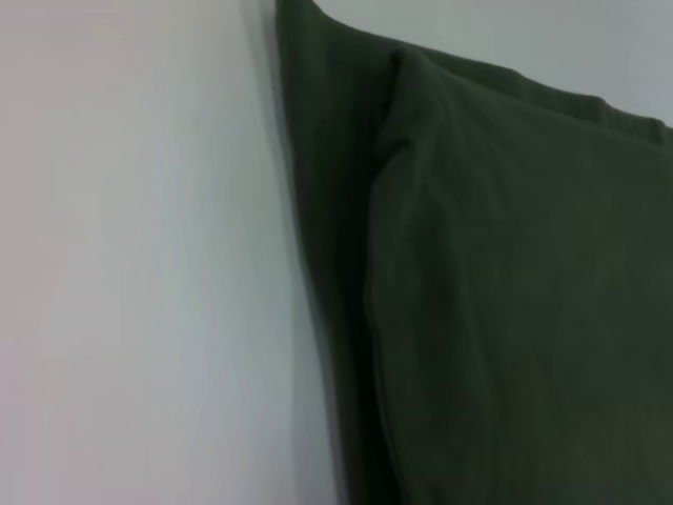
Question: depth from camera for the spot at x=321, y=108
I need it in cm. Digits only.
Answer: 23.6

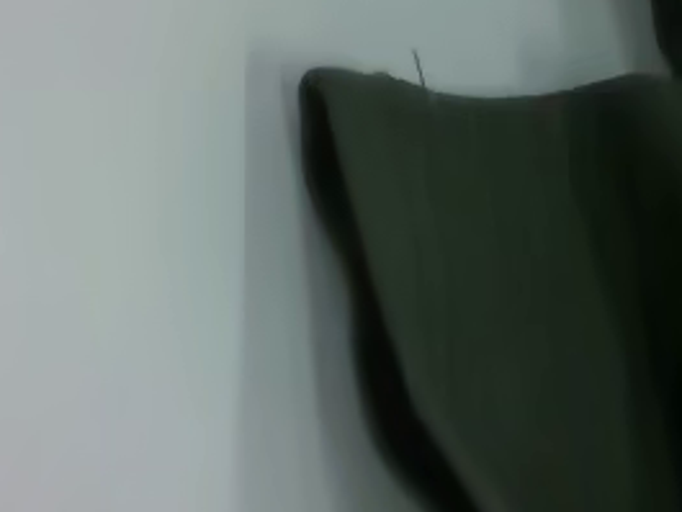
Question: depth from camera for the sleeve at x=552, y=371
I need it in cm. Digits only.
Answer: 22.7

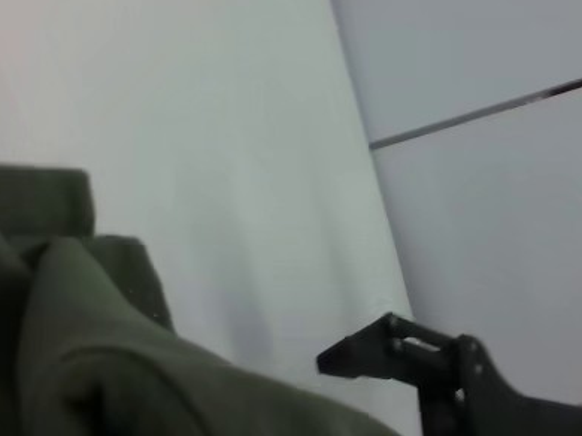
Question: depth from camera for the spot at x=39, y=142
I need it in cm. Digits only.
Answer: 34.8

